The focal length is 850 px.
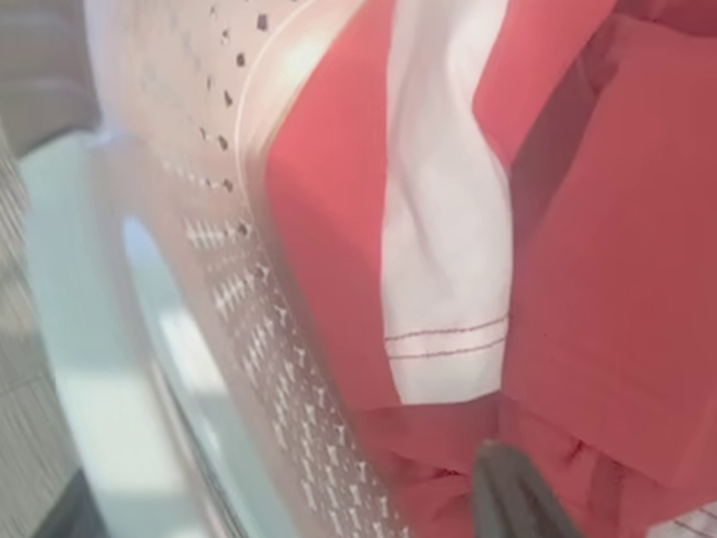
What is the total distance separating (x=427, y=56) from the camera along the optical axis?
197 millimetres

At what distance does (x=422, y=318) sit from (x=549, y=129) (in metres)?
0.052

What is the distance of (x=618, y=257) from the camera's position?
0.619ft

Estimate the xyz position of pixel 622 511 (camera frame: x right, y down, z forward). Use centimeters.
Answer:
(6.1, 5.6, 19.4)

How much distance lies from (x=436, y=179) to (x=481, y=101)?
20 mm

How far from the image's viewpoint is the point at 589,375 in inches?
7.56

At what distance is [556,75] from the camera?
7.56 inches

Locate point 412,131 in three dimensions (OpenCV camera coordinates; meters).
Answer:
(0.012, -0.031, 0.200)

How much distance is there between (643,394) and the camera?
7.35 inches

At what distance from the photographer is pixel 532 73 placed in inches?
7.58

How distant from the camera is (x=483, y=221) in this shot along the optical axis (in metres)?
0.198

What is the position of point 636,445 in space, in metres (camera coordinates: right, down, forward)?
(0.062, 0.039, 0.187)

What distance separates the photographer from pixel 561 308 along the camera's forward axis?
19.5cm

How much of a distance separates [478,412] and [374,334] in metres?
0.031

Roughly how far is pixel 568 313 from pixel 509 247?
20 millimetres

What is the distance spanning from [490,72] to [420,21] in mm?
20

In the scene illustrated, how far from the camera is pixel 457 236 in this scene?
199 millimetres
